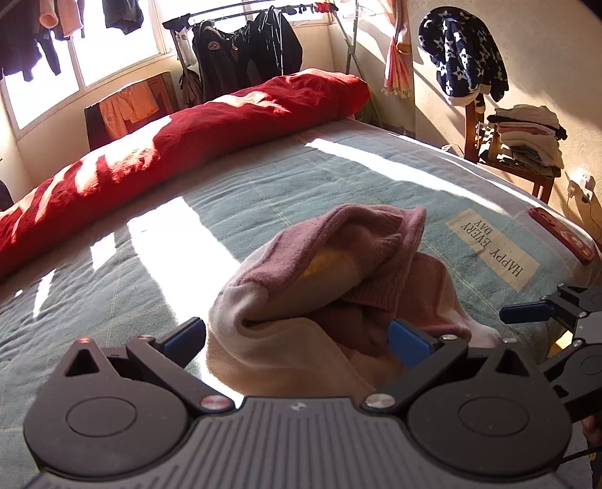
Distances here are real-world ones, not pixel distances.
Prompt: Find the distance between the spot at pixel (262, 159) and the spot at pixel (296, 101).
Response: 27.8 cm

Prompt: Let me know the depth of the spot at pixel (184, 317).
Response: 33.2 cm

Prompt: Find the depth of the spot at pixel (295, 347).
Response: 18.4 cm

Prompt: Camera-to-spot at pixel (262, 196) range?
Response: 52.9 cm

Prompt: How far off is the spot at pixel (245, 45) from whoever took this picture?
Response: 174.3 cm

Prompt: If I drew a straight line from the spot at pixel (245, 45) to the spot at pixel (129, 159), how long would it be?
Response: 177.0 cm

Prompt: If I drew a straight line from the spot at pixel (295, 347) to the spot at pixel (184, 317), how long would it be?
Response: 20.7 cm

